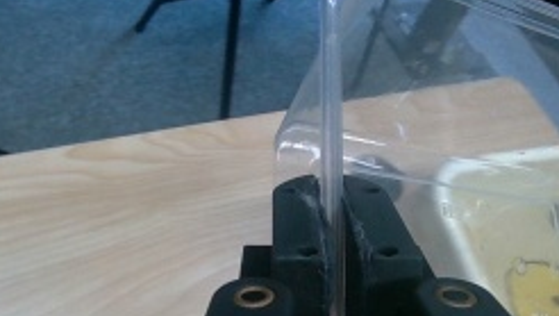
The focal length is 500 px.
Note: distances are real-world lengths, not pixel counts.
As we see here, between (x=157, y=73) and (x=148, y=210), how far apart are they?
0.95 meters

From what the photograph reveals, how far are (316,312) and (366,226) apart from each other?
0.063 ft

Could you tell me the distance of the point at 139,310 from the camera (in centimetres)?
30.6

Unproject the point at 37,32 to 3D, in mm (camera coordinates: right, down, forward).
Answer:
(-581, -298, 1211)

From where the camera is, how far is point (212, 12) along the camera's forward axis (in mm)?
1416

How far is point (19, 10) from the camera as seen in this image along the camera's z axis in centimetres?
123.7

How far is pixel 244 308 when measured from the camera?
71mm

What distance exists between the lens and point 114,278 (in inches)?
12.32

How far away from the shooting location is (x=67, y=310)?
29.4cm

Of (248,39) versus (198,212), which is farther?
(248,39)

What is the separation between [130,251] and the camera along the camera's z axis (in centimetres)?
32.6

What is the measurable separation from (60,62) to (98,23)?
161 millimetres

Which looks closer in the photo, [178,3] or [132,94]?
[132,94]

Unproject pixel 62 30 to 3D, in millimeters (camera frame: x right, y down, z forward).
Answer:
(-531, -309, 1237)

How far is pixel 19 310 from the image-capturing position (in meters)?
0.29

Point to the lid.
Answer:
[526,135]

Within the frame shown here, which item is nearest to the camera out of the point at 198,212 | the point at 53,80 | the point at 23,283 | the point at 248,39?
the point at 23,283

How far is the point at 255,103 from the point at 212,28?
279 mm
